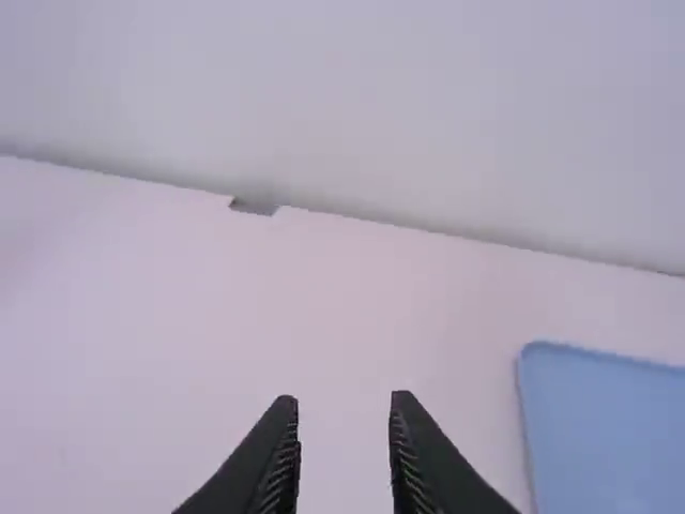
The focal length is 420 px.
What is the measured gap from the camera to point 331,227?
0.573m

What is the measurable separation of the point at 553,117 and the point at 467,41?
0.133m

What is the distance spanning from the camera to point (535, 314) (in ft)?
1.576

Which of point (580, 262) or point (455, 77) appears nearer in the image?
point (455, 77)

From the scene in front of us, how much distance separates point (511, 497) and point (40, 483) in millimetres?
359

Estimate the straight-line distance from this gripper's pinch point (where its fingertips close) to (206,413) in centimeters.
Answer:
30.6

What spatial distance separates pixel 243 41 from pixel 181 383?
0.393 metres

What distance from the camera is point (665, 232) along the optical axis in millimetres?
538

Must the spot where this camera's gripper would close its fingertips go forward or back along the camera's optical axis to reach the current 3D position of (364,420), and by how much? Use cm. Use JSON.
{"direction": "forward", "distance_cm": 27.3}

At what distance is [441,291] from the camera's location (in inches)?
19.58

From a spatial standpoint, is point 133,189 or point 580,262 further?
point 133,189

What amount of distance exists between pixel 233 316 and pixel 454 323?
238 mm

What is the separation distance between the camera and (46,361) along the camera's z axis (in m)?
0.385

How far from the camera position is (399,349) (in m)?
0.428

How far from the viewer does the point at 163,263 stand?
49.4cm

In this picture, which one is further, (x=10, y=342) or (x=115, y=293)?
(x=115, y=293)

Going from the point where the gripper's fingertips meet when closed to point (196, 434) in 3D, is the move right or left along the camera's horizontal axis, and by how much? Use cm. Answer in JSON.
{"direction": "left", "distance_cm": 12.3}

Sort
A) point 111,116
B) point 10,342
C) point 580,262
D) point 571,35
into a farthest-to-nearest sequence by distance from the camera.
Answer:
1. point 111,116
2. point 580,262
3. point 571,35
4. point 10,342

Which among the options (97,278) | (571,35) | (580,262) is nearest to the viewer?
(571,35)

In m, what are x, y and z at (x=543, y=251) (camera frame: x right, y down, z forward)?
(0.282, -0.016, 0.592)

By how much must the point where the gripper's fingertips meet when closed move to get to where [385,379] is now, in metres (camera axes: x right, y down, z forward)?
(0.039, 0.077, 0.306)

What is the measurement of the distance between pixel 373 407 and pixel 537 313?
0.235 meters

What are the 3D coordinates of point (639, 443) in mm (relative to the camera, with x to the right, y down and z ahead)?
(260, 160, 365)

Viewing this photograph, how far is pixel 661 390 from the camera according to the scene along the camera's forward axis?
41.0 centimetres

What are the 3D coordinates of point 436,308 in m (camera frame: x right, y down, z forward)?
(0.104, 0.053, 0.475)

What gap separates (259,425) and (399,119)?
0.496 meters

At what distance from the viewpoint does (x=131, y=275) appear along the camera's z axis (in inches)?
18.68
